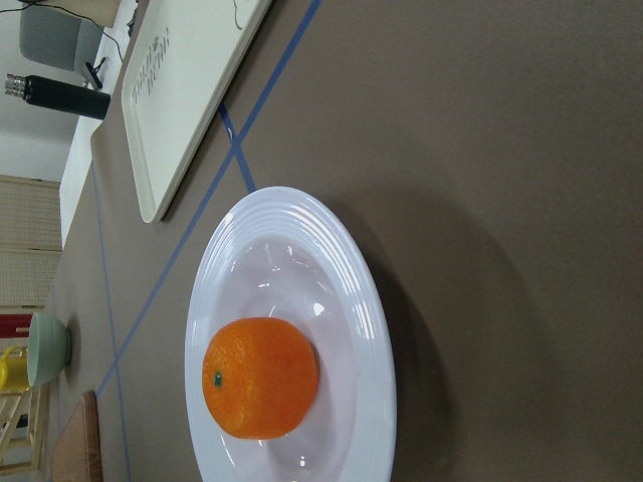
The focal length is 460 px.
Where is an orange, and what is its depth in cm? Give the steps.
Pixel: (259, 381)
Edge pixels: (260, 317), (260, 438)
Apparent size = 438 - 317 = 121 px
True size ≈ 6.8 cm
Depth = focal length * true size / apparent size = 460 * 6.8 / 121 = 25.9 cm
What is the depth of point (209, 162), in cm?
44.5
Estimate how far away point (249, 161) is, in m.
0.383
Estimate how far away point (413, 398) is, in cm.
23.3
